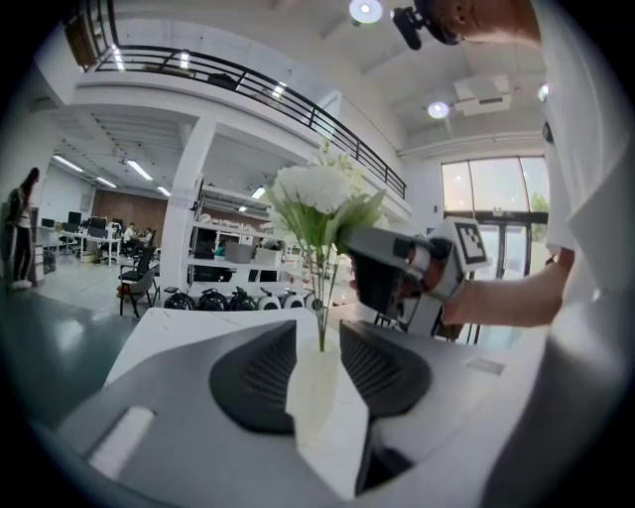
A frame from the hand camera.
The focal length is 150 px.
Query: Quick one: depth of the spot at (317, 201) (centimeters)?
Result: I'd estimate 13.4 centimeters.
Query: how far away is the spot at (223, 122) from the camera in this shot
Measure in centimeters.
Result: I'd say 126.4 centimeters.
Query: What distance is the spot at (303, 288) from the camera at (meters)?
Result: It's roughly 2.420 meters from the lens.
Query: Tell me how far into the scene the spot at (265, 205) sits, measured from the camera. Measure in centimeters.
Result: Depth: 200.1 centimeters.
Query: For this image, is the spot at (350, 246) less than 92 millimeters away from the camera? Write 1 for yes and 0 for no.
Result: 0
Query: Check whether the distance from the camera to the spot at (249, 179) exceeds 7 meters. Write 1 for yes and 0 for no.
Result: 0
